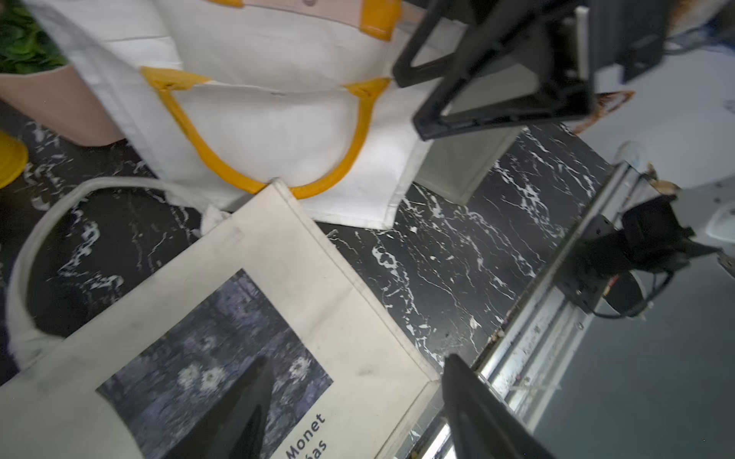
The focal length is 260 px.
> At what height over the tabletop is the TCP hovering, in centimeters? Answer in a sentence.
The tool tip's height over the tabletop is 25.2 cm.
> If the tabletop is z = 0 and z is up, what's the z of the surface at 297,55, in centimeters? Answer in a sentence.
The surface at 297,55 is 17.8 cm above the tabletop.
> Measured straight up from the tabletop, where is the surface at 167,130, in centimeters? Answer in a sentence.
Relative to the tabletop, the height of the surface at 167,130 is 11.7 cm.
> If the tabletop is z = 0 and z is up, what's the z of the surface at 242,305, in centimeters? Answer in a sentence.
Relative to the tabletop, the height of the surface at 242,305 is 3.6 cm.
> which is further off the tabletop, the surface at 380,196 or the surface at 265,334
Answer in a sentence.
The one that's higher is the surface at 380,196.
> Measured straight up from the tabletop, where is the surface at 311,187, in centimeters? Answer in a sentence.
Measured up from the tabletop, the surface at 311,187 is at 7.8 cm.
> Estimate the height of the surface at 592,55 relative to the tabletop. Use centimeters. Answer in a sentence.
Relative to the tabletop, the height of the surface at 592,55 is 31.2 cm.
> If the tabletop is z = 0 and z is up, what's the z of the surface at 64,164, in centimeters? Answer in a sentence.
Measured up from the tabletop, the surface at 64,164 is at 0.0 cm.
